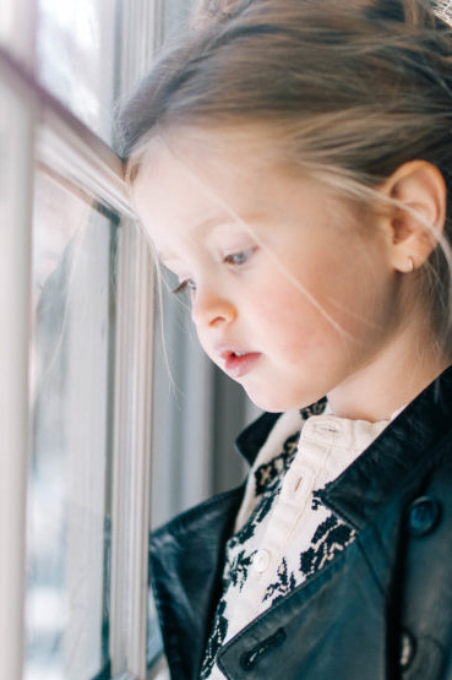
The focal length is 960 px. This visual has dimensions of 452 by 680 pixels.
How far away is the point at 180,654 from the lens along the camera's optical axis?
83cm

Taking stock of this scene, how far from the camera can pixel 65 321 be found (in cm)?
76

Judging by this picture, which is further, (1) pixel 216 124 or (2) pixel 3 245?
(1) pixel 216 124

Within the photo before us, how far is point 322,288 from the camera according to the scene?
0.66 meters

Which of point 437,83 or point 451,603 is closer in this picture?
point 451,603

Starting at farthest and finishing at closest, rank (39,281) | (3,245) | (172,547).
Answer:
(172,547) > (39,281) > (3,245)

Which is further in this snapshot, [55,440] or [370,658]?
[55,440]

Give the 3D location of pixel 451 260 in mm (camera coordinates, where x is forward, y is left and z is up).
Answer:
(667, -155, 54)

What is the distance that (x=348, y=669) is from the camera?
61cm

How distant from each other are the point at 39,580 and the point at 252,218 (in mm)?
294

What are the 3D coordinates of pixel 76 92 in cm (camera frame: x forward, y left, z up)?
(73, 11, 18)

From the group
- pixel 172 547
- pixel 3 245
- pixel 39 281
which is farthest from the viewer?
pixel 172 547

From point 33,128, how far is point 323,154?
0.67 ft

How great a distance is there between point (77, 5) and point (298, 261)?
0.91 ft

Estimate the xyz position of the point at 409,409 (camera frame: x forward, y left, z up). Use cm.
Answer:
(68, -13, -5)

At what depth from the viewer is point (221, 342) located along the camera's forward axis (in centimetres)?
69

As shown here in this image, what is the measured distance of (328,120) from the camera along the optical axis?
2.16ft

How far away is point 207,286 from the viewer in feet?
2.23

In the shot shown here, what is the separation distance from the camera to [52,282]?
70cm

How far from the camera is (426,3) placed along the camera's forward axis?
78cm

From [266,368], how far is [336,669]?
0.21 m

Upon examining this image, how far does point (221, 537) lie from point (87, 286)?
0.25 meters

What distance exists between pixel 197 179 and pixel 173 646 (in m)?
0.41
